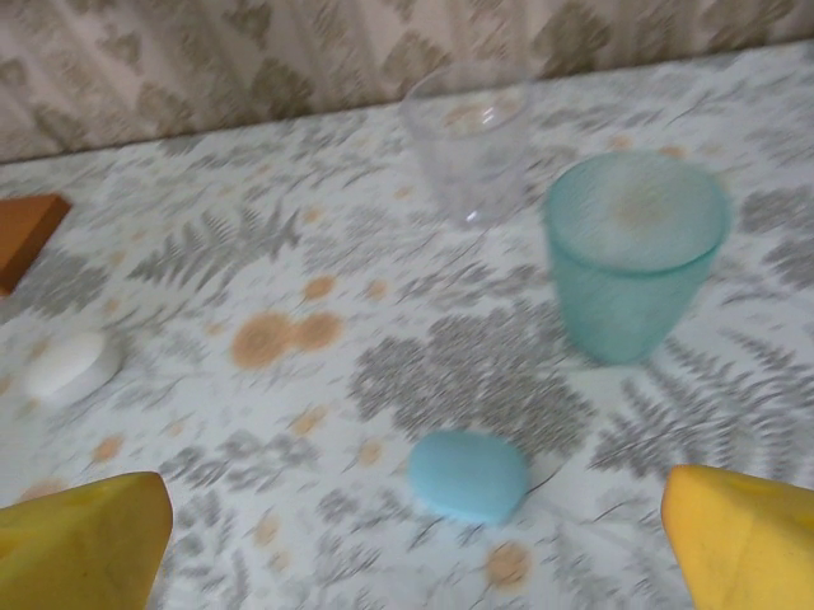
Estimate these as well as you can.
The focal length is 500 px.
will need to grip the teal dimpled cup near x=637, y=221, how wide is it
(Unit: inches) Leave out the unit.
2.9
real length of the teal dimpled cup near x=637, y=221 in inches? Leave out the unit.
4.1
